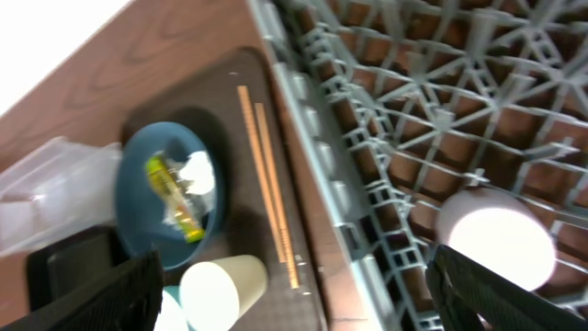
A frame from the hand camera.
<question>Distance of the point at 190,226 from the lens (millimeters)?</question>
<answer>411mm</answer>
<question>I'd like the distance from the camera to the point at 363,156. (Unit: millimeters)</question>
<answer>327mm</answer>
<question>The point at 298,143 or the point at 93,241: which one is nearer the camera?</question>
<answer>The point at 298,143</answer>
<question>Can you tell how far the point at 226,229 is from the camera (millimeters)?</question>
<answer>413mm</answer>
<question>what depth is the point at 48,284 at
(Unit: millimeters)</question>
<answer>583mm</answer>
